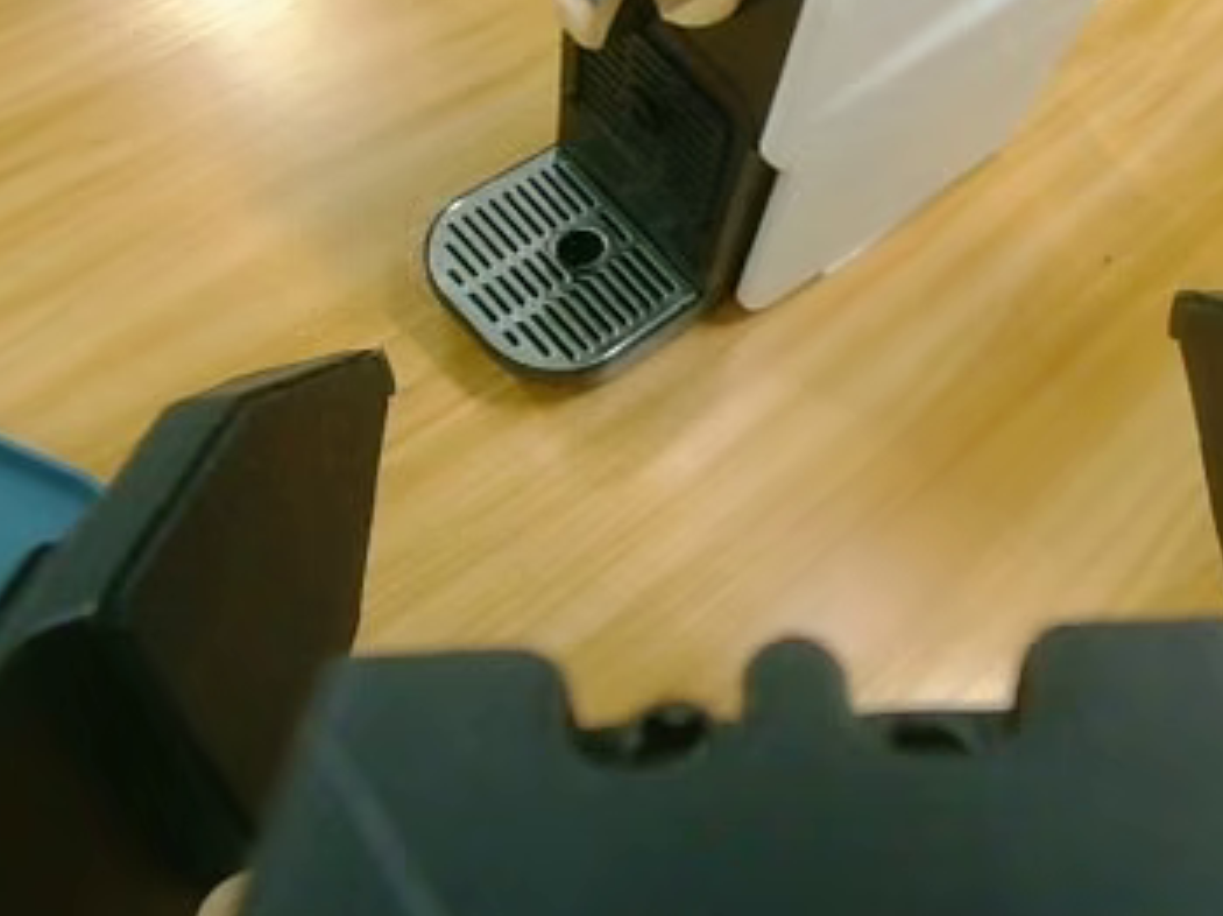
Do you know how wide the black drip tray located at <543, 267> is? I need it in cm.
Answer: Close to 8.5 cm.
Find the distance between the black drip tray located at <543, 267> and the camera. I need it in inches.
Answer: Somewhere near 14.8 in.
